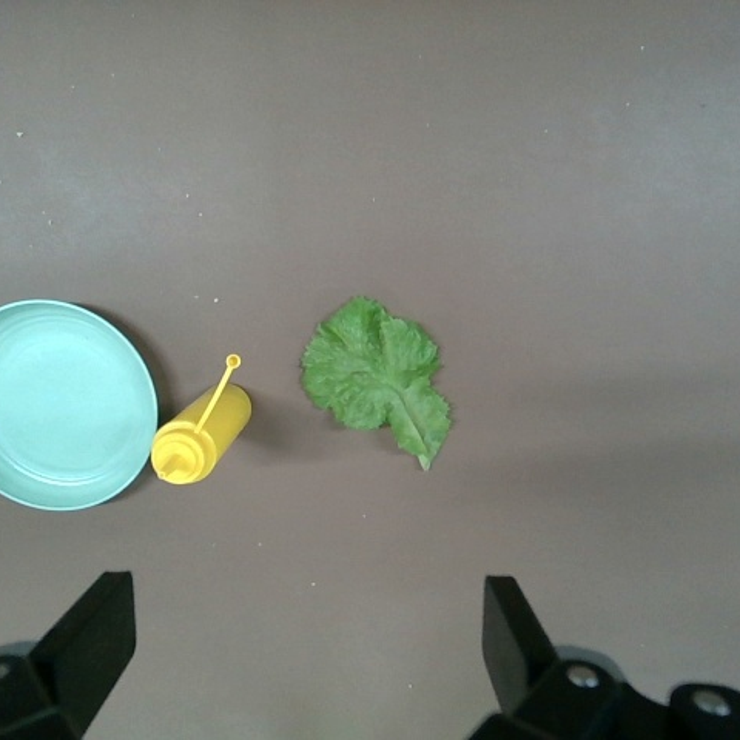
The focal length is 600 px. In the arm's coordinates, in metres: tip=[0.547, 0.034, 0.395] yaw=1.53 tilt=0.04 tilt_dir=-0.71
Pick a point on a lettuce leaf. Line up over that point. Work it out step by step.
Lettuce leaf: pixel (378, 378)
Spot straight below the gripper: (349, 375)
Error right in the picture: about 0.026 m
Error up in the picture: about -0.003 m
Picture right, in the arm's axes = (cos(yaw), sin(yaw)) = (cos(1.53), sin(1.53)) = (0.041, 0.999)
Picture up, in the arm's axes = (-sin(yaw), cos(yaw)) = (-0.999, 0.041)
Move = error right * picture right + error up * picture up = 0.026 * (0.041, 0.999) + (-0.003) * (-0.999, 0.041) = (0.004, 0.026) m
New position = tip + move = (0.547, 0.034) + (0.004, 0.026) = (0.551, 0.060) m
Length of the move = sqrt(0.004^2 + 0.026^2) = 0.026 m
Lined up before moving (within 0.02 m)? 0.026 >= 0.02, so no
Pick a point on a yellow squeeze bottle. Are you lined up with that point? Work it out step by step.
Yellow squeeze bottle: pixel (202, 438)
Spot straight below the gripper: (349, 375)
Error right in the picture: about -0.100 m
Error up in the picture: about -0.024 m
Picture right, in the arm's axes = (cos(yaw), sin(yaw)) = (cos(1.53), sin(1.53)) = (0.041, 0.999)
Picture up, in the arm's axes = (-sin(yaw), cos(yaw)) = (-0.999, 0.041)
Move = error right * picture right + error up * picture up = -0.100 * (0.041, 0.999) + (-0.024) * (-0.999, 0.041) = (0.020, -0.101) m
New position = tip + move = (0.547, 0.034) + (0.020, -0.101) = (0.567, -0.067) m
Length of the move = sqrt(0.020^2 + (-0.101)^2) = 0.103 m
Lined up (within 0.02 m)? 0.103 >= 0.02, so no
